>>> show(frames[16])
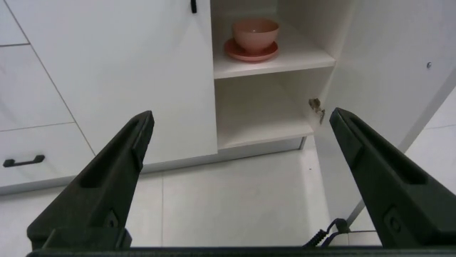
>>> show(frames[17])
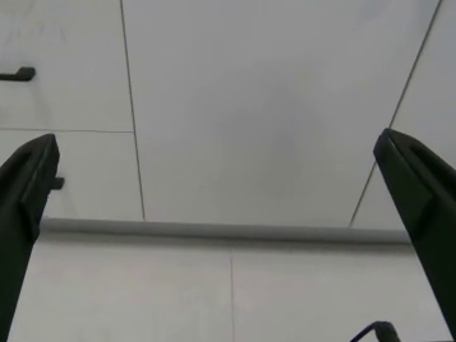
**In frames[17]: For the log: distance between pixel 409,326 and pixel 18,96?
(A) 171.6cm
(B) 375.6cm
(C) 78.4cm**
(C)

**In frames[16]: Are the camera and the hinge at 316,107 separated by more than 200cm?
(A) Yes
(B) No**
(B)

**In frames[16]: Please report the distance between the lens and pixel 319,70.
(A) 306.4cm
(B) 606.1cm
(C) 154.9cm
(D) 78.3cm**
(D)

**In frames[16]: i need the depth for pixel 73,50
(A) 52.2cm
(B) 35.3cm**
(A)

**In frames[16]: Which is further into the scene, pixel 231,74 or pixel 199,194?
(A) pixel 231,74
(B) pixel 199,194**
(B)

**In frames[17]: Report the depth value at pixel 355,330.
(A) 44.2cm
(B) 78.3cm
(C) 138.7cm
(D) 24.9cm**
(B)

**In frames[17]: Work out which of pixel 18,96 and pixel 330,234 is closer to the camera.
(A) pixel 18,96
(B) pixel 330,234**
(A)

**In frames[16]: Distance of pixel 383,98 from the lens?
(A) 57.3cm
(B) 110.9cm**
(A)

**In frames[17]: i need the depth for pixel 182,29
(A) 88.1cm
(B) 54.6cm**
(B)

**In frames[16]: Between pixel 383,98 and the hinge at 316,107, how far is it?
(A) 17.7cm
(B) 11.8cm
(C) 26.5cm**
(C)

